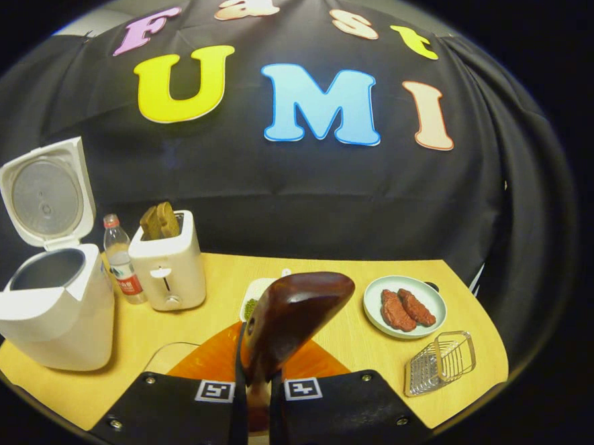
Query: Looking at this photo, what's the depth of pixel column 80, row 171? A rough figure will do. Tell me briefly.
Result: Roughly 9 in from the viewpoint.
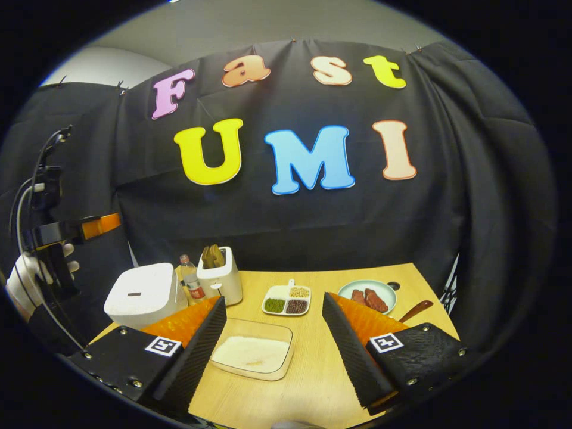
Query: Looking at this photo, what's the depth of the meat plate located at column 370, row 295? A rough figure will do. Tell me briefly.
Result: Roughly 21 in from the viewpoint.
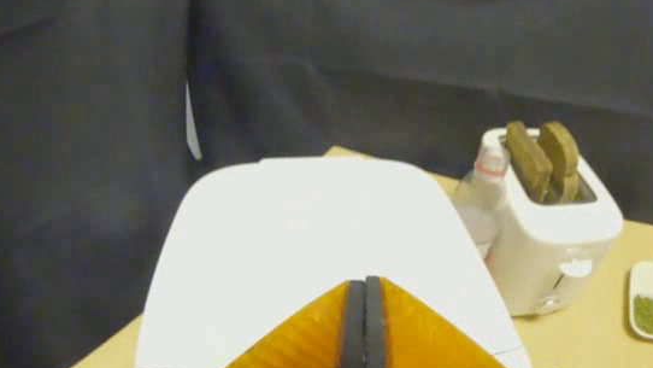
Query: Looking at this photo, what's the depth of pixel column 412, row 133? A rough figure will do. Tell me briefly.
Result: Roughly 28 in from the viewpoint.
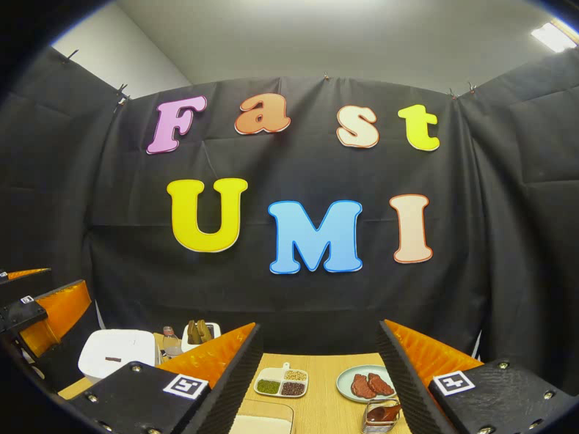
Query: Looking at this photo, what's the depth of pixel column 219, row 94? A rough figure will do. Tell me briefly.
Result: Roughly 38 in from the viewpoint.
